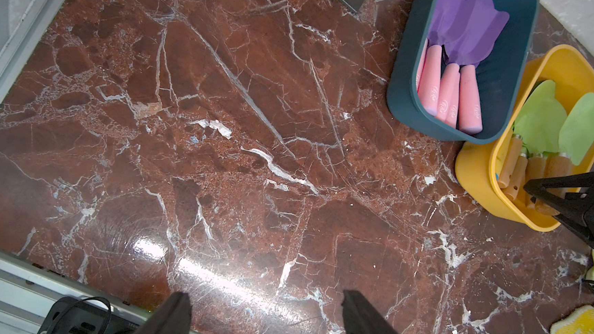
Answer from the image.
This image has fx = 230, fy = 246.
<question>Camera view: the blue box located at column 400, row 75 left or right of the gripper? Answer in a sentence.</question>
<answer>To bring the tool in line with the blue box located at column 400, row 75, nudge it right.</answer>
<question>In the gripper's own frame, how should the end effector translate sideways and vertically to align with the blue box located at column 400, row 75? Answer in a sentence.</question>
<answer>Aligning the claw with the blue box located at column 400, row 75 in the gripper's own frame takes 187 millimeters to the right and 57 millimeters up.</answer>
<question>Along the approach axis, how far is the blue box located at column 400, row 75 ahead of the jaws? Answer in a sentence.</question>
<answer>Depth-wise, along the approach, the blue box located at column 400, row 75 lies in front of the fingers by 276 millimeters.</answer>
